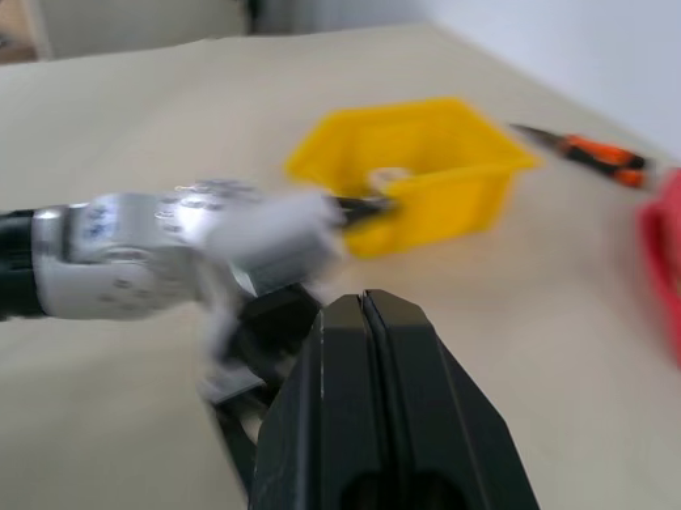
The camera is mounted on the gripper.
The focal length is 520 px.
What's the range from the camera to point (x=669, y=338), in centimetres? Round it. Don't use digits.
Thirty-nine centimetres

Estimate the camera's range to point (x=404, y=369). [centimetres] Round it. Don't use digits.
Seven centimetres

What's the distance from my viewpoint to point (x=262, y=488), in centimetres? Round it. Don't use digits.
Six centimetres

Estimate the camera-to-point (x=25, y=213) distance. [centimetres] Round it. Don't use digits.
Twenty-four centimetres

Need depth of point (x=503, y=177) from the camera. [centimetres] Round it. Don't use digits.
Forty-two centimetres

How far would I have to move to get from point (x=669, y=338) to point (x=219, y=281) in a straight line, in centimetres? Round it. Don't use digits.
Thirty-four centimetres

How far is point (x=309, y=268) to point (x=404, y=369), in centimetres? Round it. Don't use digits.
Eighteen centimetres

